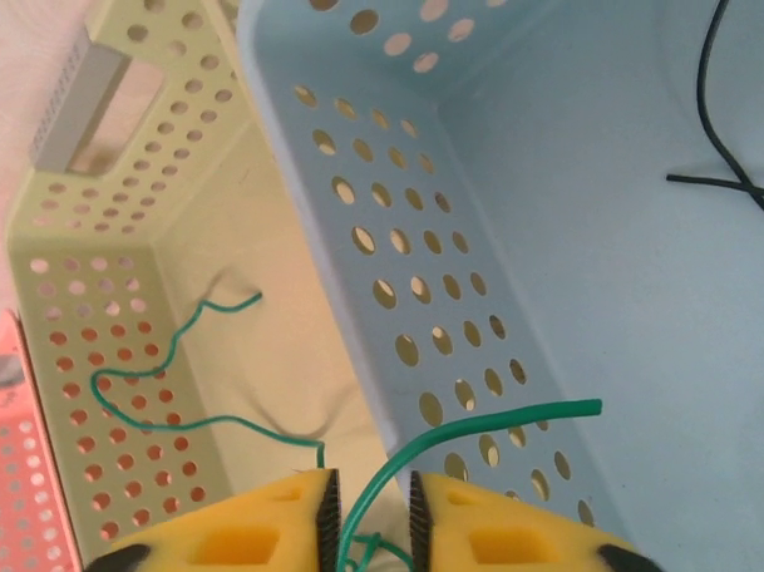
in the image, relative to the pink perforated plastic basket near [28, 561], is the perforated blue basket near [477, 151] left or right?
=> Right.
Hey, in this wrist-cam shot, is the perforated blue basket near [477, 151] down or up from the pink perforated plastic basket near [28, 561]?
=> Up.
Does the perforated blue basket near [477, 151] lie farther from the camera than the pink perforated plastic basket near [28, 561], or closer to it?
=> Closer.
